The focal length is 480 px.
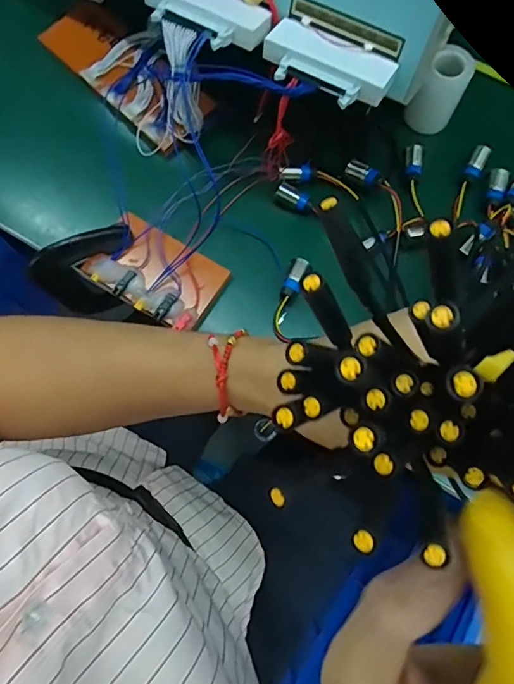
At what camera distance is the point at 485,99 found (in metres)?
0.491

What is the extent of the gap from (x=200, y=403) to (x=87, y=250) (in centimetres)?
21.5

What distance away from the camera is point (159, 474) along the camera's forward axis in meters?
0.470

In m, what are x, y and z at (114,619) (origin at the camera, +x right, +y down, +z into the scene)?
(-0.069, 0.134, 0.234)

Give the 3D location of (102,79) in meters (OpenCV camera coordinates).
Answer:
(-0.157, -0.267, 0.492)

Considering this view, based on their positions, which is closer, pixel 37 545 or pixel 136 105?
pixel 37 545

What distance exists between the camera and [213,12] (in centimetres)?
36.6

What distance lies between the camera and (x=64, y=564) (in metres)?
0.223

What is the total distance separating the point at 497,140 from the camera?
464 mm

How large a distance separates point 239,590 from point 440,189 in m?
0.418

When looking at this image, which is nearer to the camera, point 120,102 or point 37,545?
point 37,545

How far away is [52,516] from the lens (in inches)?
9.19

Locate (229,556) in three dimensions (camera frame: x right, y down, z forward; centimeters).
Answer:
(-2.6, 20.2, 45.6)

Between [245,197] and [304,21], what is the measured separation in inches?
5.87

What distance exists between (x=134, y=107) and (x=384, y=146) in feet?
0.814

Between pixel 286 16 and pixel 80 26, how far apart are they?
256mm

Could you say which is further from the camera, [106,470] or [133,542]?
[106,470]

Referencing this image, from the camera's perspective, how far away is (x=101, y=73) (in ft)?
1.621

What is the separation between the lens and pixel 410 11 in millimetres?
338

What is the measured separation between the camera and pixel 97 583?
0.232 m

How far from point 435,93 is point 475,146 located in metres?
0.065

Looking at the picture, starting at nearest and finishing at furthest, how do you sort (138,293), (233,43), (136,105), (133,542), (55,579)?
(55,579)
(133,542)
(233,43)
(138,293)
(136,105)

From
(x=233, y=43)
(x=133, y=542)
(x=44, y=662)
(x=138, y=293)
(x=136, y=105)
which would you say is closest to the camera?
(x=44, y=662)
